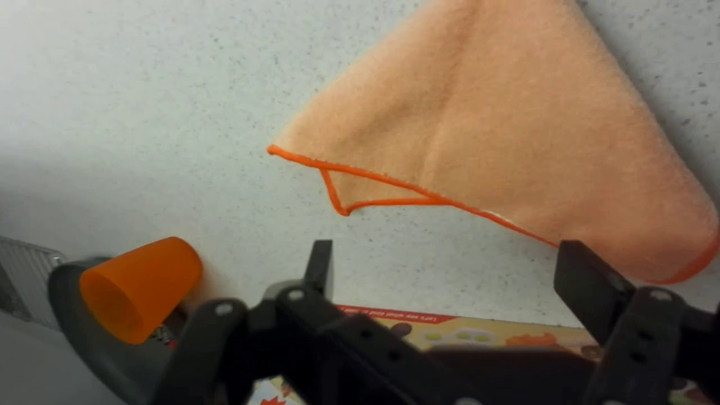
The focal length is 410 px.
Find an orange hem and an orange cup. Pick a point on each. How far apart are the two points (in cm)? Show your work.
Orange hem: at (436, 200), depth ≈ 26.5 cm
Orange cup: at (136, 287), depth ≈ 34.1 cm
Difference across the image ≈ 24.4 cm
Depth difference = 34.1 - 26.5 = 7.6 cm
Total distance = √(difference across the image² + depth difference²) = √(24.4² + 7.6²) = 25.6 cm
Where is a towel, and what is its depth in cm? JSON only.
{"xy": [486, 118], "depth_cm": 22.8}
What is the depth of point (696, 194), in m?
0.19
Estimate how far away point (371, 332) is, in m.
0.09
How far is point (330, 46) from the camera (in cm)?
25.1
